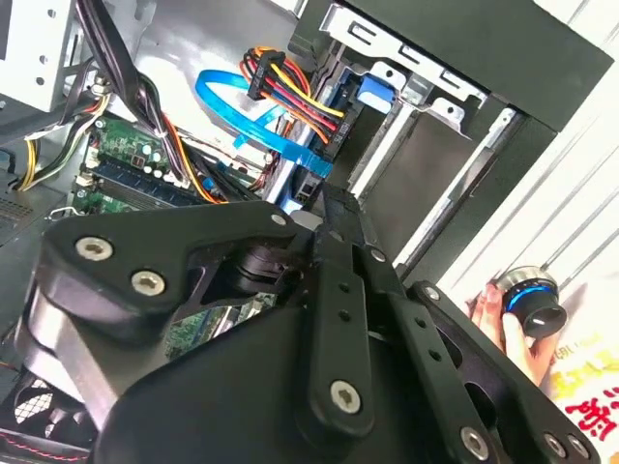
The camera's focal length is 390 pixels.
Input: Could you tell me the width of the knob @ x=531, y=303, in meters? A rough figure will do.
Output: About 0.06 meters
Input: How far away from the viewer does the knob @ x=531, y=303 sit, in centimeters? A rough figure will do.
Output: About 40 centimeters
